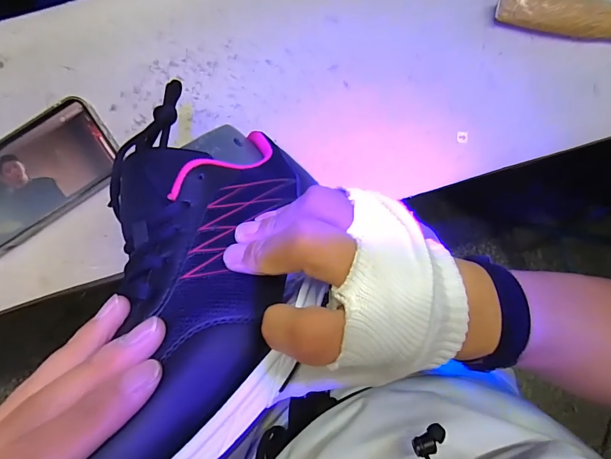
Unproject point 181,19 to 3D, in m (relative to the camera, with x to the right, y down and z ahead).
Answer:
(-0.113, -0.193, 0.331)

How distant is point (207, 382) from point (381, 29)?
1.059 ft

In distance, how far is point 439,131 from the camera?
335 mm

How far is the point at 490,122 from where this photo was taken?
1.097ft

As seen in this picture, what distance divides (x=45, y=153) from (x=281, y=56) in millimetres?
227

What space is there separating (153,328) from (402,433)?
0.727 feet

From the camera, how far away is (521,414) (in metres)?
0.32

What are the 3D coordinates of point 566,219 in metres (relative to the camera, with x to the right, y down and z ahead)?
(0.712, -0.028, 0.951)

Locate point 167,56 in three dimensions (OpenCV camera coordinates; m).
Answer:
(-0.126, -0.159, 0.333)

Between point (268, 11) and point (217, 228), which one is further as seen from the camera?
point (268, 11)

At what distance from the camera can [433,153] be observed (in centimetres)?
33.6

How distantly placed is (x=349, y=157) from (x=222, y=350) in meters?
0.23

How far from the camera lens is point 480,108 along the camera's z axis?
33.3 centimetres

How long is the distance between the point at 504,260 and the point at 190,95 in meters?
1.06

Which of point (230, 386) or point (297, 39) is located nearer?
point (230, 386)

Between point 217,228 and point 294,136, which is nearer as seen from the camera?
point 217,228

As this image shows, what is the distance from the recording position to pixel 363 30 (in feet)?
1.07

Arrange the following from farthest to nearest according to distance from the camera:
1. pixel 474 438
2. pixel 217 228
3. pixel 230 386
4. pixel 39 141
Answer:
pixel 39 141
pixel 474 438
pixel 217 228
pixel 230 386

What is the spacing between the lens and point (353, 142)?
0.34 meters

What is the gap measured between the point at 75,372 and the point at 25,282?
0.25 metres

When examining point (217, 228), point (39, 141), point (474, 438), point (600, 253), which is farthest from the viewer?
point (600, 253)

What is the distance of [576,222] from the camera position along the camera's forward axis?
0.93m

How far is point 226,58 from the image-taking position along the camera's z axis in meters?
0.33
